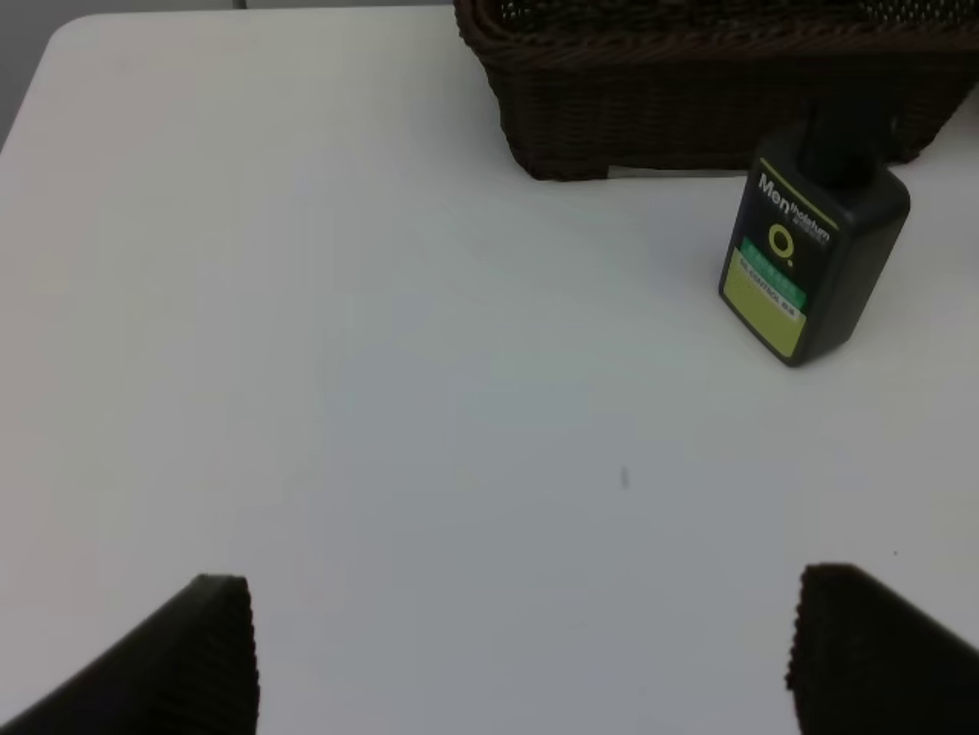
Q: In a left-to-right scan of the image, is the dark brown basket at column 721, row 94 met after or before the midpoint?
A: after
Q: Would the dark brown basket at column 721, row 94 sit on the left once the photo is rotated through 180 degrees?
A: yes
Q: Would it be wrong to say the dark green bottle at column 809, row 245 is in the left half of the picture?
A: yes
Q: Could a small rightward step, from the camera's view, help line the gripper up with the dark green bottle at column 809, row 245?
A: yes
